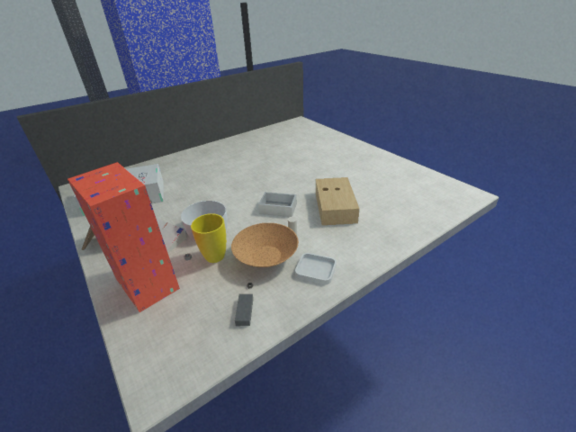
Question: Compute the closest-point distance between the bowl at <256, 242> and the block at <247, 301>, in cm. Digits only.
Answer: 5

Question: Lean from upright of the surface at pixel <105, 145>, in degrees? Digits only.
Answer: 0

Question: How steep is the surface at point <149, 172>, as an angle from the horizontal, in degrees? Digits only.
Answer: 0

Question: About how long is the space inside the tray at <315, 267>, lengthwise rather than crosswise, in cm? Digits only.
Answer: 6

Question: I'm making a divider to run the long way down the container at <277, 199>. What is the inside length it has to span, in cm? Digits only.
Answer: 7

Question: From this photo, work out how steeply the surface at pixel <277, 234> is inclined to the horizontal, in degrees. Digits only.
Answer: 44

